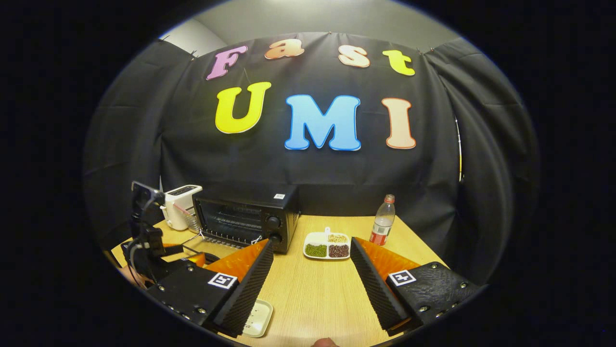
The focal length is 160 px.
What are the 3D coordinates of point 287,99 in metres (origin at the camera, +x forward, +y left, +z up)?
(0.654, 0.109, 0.425)

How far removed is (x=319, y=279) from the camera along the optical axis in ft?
1.03

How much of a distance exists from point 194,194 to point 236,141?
1.272 ft

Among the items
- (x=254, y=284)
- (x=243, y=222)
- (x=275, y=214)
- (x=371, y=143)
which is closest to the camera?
(x=254, y=284)

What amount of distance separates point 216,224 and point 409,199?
887mm

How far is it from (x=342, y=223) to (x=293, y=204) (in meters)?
0.27

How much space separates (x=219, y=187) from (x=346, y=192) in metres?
0.55

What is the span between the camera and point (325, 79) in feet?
2.08

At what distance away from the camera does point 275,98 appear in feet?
2.16

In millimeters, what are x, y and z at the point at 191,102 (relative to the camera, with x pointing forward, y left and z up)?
(678, 789, 565)

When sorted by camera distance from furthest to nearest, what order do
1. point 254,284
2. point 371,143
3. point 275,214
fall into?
point 371,143 > point 275,214 > point 254,284

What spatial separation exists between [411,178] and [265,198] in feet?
2.26

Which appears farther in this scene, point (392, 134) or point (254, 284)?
point (392, 134)

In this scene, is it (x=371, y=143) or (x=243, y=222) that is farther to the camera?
(x=371, y=143)

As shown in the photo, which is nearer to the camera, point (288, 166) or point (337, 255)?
point (337, 255)

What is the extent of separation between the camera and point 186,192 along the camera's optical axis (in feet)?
1.63

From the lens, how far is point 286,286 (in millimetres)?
281

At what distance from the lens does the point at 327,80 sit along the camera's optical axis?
0.63 m

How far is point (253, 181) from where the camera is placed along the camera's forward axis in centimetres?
72.3

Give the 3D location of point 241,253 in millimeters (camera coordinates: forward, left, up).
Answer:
(110, 59, -75)

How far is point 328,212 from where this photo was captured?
724 millimetres

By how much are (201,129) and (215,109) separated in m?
0.16

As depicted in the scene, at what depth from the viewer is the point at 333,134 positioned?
2.195ft
